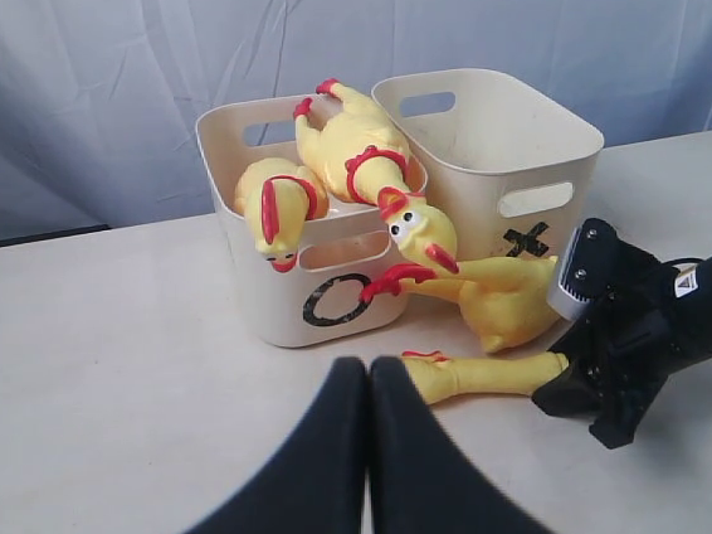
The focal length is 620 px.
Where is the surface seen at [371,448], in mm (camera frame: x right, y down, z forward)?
(3, 29, 100)

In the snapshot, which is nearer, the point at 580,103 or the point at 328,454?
the point at 328,454

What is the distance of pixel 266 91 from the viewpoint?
83.3cm

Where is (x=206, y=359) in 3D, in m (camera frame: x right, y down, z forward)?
(-0.133, 0.082, 0.560)

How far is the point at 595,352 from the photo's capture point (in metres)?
0.428

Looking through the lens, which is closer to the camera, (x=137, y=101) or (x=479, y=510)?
(x=479, y=510)

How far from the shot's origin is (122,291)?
2.087 feet

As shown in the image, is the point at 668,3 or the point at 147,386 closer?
the point at 147,386

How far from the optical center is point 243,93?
32.59 inches

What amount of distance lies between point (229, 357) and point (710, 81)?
90.9 centimetres

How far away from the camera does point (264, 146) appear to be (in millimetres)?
686

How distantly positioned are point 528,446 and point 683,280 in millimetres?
189

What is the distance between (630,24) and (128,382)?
0.837m

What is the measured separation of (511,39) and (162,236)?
1.833 ft

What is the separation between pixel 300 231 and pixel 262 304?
163 millimetres

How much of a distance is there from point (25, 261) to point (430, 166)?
1.465ft

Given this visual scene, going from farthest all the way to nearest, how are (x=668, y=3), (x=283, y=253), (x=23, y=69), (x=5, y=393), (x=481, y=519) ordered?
(x=668, y=3)
(x=23, y=69)
(x=5, y=393)
(x=283, y=253)
(x=481, y=519)

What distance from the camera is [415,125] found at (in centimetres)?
75.5

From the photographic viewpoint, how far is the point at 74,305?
619 millimetres

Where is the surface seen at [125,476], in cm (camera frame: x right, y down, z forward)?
(-16.9, 15.3, 46.9)

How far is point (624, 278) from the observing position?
1.319 ft

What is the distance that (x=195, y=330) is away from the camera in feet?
1.934

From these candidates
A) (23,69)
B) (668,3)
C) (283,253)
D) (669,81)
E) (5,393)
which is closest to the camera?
(283,253)
